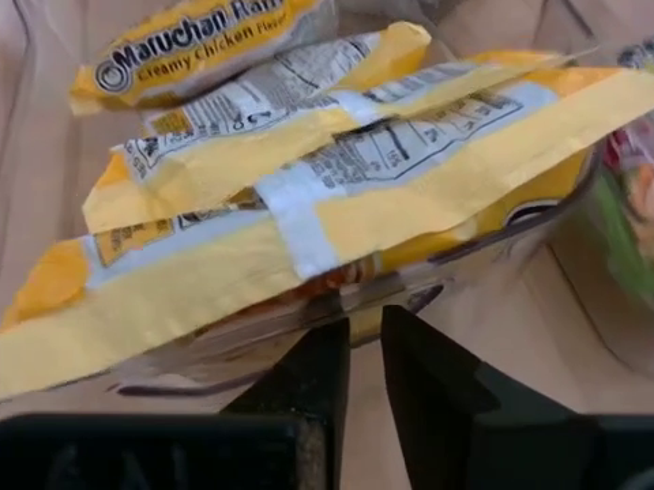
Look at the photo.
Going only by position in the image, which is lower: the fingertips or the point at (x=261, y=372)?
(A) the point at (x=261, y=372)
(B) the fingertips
(A) the point at (x=261, y=372)
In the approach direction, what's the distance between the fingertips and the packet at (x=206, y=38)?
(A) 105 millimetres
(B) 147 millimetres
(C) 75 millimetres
(A) 105 millimetres
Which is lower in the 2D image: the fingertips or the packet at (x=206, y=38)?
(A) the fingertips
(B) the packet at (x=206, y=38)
(A) the fingertips
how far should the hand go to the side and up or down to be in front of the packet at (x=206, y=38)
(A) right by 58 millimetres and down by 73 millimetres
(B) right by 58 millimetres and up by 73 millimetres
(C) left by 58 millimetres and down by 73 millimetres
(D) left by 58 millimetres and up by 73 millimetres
(D) left by 58 millimetres and up by 73 millimetres
